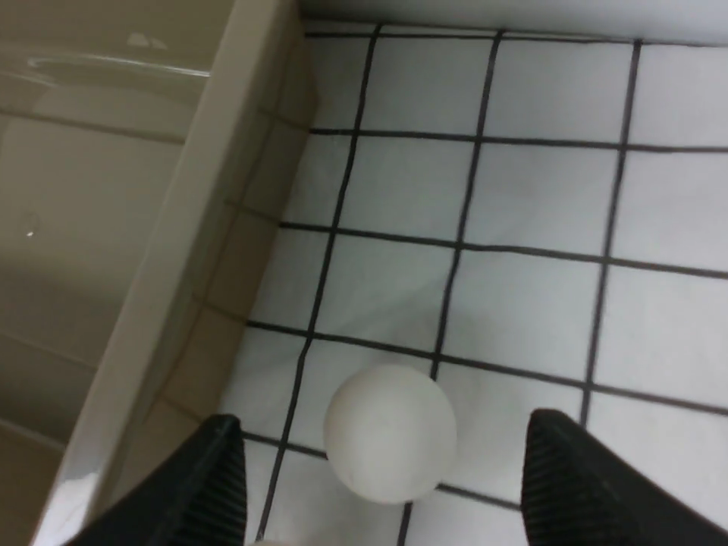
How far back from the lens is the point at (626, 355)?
20.8 centimeters.
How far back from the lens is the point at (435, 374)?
22.5 centimeters.
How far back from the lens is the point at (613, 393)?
20.6 centimeters.
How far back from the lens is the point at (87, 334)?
27.8 centimeters.
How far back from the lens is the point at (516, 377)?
21.7 centimeters.
